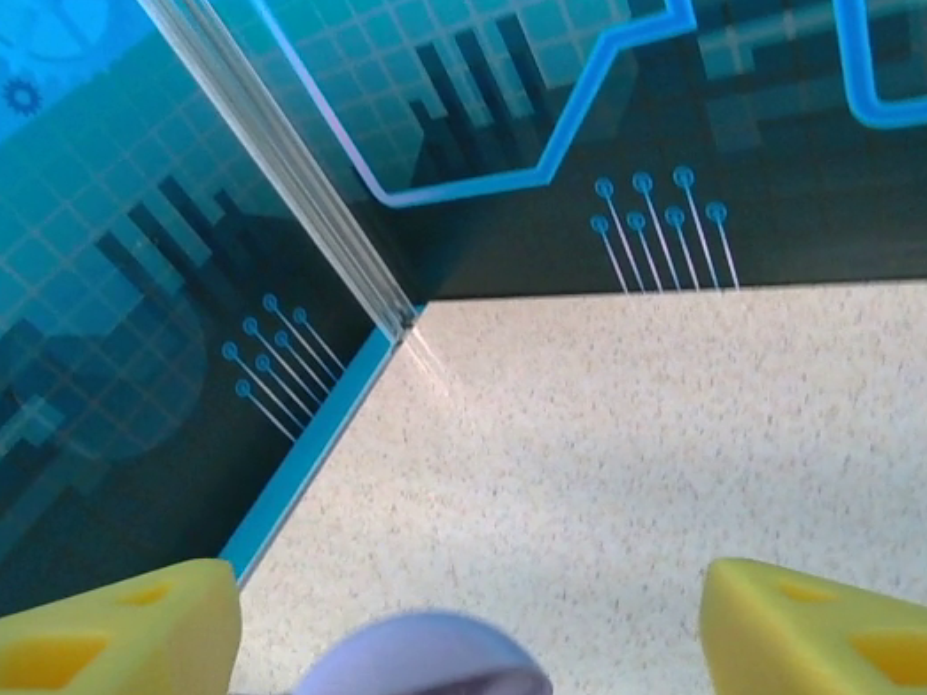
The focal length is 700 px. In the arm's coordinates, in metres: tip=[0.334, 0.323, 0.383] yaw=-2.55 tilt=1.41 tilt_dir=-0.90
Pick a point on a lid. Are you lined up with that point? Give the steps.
Lid: at (410, 683)
Going straight down, the gripper lands at: (538, 675)
Error right in the picture ≈ -0.020 m
Error up in the picture ≈ 0.001 m
Picture right, in the arm's axes = (cos(yaw), sin(yaw)) = (cos(-2.55), sin(-2.55)) = (-0.830, -0.558)
Picture up, in the arm's axes = (-sin(yaw), cos(yaw)) = (0.558, -0.830)
Move = error right × picture right + error up × picture up = -0.020 × (-0.830, -0.558) + 0.001 × (0.558, -0.830) = (0.017, 0.010) m
Target = tip + move = (0.334, 0.323) + (0.017, 0.010) = (0.351, 0.333) m
Distance to move = √(0.017² + 0.010²) = 0.01972 m
Lined up (within 0.02 m)? 0.01972 < 0.02, so yes
